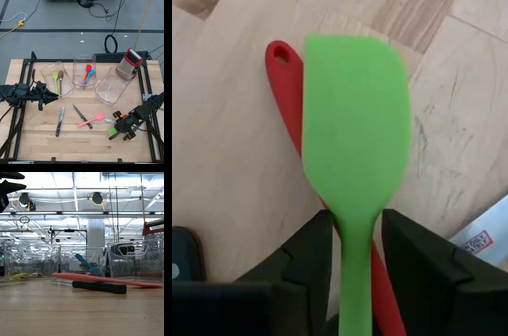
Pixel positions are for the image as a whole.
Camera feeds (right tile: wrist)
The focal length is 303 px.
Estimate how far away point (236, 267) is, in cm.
12.8
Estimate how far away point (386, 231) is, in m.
0.098
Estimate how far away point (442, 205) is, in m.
0.125
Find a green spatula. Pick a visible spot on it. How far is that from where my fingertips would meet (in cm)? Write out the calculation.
Where the fingertips would meet: pixel (355, 221), depth: about 10.9 cm
Green spatula: pixel (353, 131), depth: about 10.4 cm
Ahead = object depth - fingertip depth = 10.4 - 10.9 = -0.5 cm
Right of the fingertips: about -0.1 cm
Down from the fingertips: about -3.2 cm
Distance = sqrt(ahead^2 + right^2 + down^2) = sqrt((-0.5)^2 + (-0.1)^2 + (-3.2)^2) = 3.2 cm
